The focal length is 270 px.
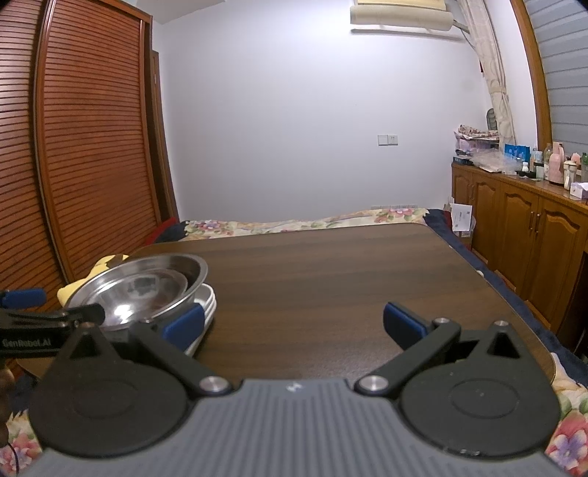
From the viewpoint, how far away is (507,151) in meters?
1.480

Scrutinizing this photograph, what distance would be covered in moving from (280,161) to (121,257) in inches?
69.27

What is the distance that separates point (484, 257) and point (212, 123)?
8.179 ft

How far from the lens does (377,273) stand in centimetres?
37.7

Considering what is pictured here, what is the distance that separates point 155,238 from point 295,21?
2099 millimetres

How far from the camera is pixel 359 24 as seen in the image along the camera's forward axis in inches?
66.83

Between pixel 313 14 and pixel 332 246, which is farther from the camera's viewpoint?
pixel 313 14

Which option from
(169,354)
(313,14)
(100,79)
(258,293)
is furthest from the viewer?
(313,14)

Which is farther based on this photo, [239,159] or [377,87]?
[239,159]

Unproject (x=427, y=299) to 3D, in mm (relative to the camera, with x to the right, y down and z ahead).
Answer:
(159, 73, 298)

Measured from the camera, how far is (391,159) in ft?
7.010

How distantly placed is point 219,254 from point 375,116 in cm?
201.8

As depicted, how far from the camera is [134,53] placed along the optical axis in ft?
3.285

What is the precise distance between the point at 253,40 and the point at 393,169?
1.690 metres

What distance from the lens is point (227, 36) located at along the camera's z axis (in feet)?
6.170

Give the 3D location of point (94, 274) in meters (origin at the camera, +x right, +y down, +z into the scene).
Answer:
(-0.561, 0.094, 0.590)

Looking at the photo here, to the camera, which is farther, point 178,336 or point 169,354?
point 178,336

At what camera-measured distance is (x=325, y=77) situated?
77.10 inches

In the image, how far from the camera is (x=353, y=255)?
44.5 centimetres

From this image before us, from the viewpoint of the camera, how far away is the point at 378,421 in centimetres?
4.2

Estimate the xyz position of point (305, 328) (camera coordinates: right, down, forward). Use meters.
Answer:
(0.010, 0.097, 0.285)

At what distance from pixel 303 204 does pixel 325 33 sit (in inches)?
61.81

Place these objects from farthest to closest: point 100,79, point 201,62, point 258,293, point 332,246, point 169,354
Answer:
point 201,62 > point 100,79 > point 332,246 > point 258,293 > point 169,354
